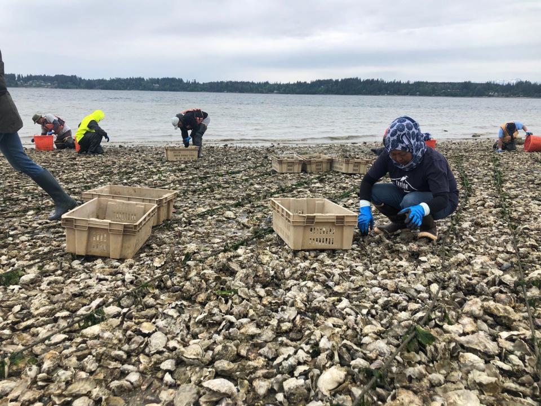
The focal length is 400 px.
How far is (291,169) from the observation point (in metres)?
11.5

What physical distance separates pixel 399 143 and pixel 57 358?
4.13m

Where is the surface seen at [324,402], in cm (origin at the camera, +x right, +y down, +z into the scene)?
(35, 128, 260)

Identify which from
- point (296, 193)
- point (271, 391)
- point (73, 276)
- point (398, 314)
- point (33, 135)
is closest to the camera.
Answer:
point (271, 391)

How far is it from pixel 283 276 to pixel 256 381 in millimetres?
1712

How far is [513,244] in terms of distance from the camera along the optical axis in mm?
5445

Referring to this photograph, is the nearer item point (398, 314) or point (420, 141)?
point (398, 314)

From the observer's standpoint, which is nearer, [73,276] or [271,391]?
[271,391]

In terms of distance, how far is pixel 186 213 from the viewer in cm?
704

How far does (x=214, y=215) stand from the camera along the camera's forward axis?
23.0ft

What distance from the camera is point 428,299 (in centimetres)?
397

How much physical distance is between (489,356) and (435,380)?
0.60 metres

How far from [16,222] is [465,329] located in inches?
250

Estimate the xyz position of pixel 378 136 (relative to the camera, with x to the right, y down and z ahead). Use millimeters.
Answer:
(7745, -4752, 29000)

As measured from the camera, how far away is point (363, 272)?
15.0 ft

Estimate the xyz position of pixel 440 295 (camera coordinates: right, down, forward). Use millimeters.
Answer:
(1700, 928, 4043)

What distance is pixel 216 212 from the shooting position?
7195 millimetres

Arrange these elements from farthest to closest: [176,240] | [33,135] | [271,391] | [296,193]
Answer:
[33,135]
[296,193]
[176,240]
[271,391]

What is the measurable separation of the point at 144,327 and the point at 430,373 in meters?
2.28

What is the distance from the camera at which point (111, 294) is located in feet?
13.1

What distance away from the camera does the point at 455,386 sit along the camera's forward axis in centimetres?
274

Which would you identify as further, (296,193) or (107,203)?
(296,193)

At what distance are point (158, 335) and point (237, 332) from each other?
2.14 feet
